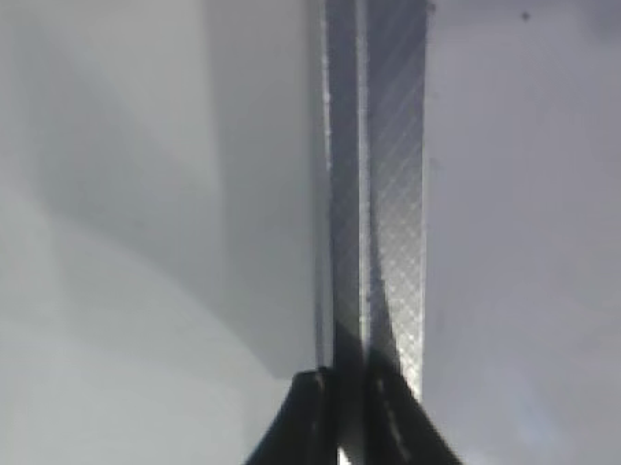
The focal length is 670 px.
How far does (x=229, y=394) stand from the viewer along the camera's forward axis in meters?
0.17

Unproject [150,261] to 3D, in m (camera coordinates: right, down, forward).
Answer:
(-0.036, 0.007, 0.154)

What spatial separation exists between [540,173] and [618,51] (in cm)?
3.2

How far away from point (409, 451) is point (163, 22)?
3.75 inches

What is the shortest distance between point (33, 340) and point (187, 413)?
40 mm

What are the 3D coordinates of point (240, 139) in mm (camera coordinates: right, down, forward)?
(-15, -20, 146)

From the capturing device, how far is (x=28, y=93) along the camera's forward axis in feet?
0.45

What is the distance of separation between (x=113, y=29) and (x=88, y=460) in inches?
4.08

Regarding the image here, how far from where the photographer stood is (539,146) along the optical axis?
0.520ft

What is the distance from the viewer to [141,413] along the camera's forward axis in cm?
16.7

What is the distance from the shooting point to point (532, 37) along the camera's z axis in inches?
5.88

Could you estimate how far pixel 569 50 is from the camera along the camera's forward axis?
5.91 inches

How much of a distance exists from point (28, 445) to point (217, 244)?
0.07 metres

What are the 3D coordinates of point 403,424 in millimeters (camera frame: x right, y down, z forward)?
(13, 27, 95)

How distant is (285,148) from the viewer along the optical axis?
0.485ft

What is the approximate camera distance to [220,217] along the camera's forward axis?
0.499 ft

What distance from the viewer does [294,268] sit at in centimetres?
15.8

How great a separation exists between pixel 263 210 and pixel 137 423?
0.207 feet
